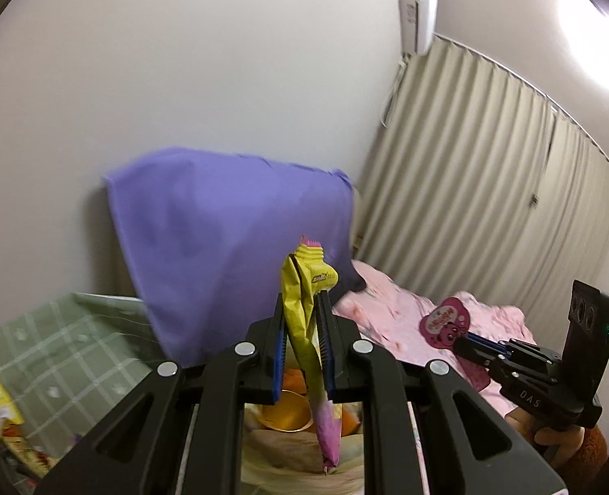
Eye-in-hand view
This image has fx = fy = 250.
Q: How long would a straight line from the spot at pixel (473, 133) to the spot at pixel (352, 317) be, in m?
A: 1.690 metres
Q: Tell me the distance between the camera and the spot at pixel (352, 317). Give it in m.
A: 1.030 metres
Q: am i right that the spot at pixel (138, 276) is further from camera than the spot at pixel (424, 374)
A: yes
